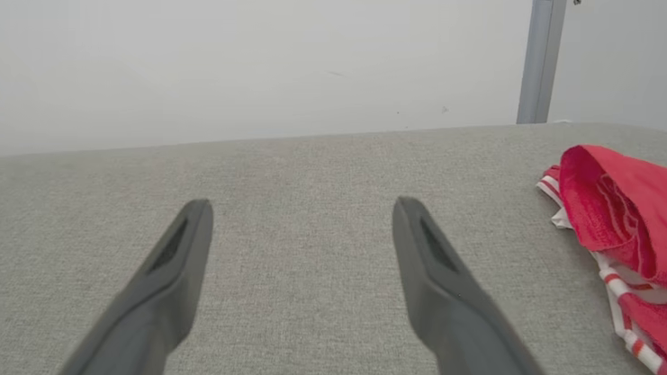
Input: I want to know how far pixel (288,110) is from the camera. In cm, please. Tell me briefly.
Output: Relative to the camera, pixel (288,110) sits at a depth of 65.9 cm.
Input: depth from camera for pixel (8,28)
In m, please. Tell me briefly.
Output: The camera sees pixel (8,28) at a depth of 0.582 m.
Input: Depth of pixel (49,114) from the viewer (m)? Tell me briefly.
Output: From the lens, pixel (49,114) is about 0.650 m away.
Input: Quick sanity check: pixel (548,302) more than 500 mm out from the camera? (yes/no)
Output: no
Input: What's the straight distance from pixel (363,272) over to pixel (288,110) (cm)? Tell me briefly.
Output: The real-world distance between pixel (363,272) and pixel (288,110) is approximately 42.0 cm.
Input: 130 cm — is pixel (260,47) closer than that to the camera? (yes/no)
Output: yes
